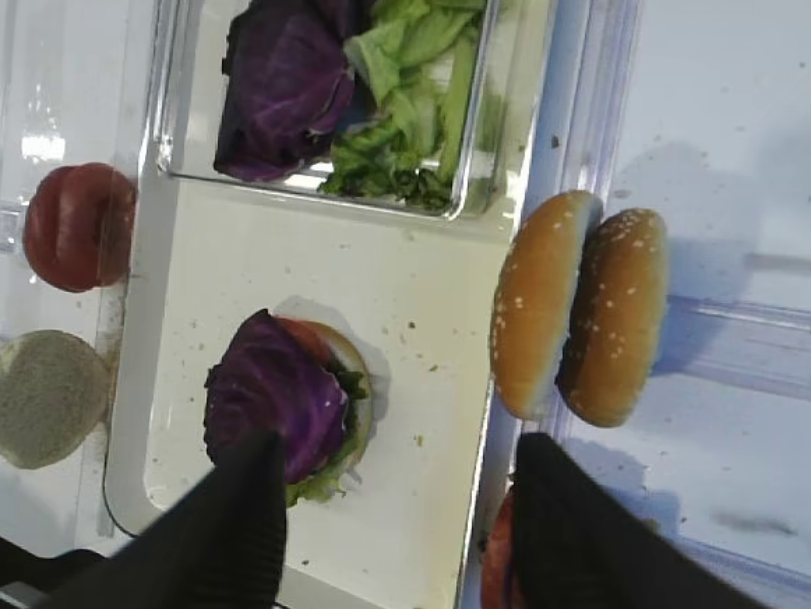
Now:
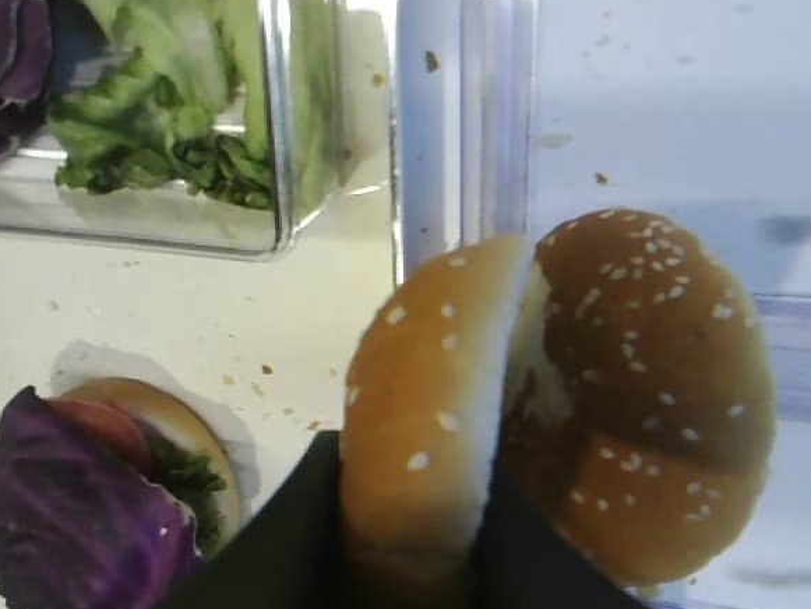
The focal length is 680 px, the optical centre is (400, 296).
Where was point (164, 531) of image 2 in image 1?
[327, 403]
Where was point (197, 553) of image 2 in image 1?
[343, 428]
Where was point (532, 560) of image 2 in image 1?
on the gripper
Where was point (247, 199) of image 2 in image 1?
[431, 201]
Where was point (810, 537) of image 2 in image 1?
[771, 489]
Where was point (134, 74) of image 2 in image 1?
[385, 128]
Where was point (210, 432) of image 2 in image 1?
[363, 365]
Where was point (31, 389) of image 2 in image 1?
[265, 310]
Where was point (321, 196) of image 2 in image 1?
[475, 205]
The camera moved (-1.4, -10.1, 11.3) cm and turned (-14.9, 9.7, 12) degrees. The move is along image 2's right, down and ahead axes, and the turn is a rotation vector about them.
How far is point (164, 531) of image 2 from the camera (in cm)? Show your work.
Match in image 1: (327, 403)
Lens distortion: small
Corrected for the turn = (327, 403) rotated by (14.9, -9.7, -12) degrees = (215, 252)
Disparity in y = 252 - 531 = -279 px
Pixels from centre = 252 - 296 = -44 px
Depth = (focal length · move down - pixels from centre · move ahead) / disparity = (680 · (-10.1) - (-44) · 11.3) / (-279) = (-6868 - (-497.2)) / (-279) = -6370.8 / (-279) = 22.8 cm
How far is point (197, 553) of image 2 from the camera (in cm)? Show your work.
Match in image 1: (343, 428)
Lens distortion: small
Corrected for the turn = (343, 428) rotated by (14.9, -9.7, -12) degrees = (237, 273)
Disparity in y = 273 - 553 = -280 px
Pixels from centre = 273 - 296 = -23 px
Depth = (focal length · move down - pixels from centre · move ahead) / disparity = (680 · (-10.1) - (-23) · 11.3) / (-280) = (-6868 - (-259.9)) / (-280) = -6608.1 / (-280) = 23.6 cm
